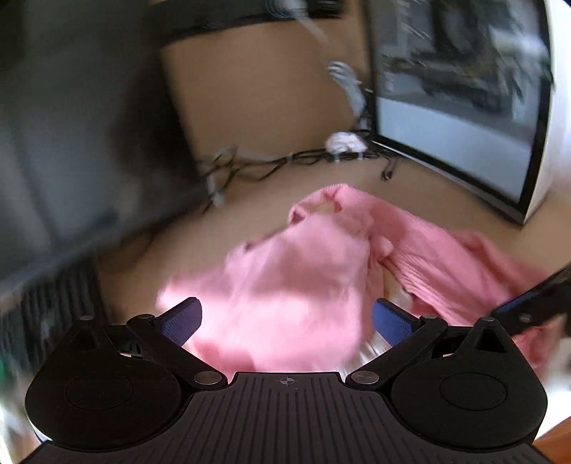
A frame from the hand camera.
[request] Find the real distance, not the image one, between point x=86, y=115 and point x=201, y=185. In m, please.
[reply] approx. 0.161 meters
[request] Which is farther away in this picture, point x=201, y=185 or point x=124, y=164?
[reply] point x=201, y=185
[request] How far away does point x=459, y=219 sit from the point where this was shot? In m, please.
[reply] approx. 0.332 meters
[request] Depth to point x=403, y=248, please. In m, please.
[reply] approx. 0.251 meters
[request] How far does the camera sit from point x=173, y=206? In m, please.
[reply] approx. 0.296 meters
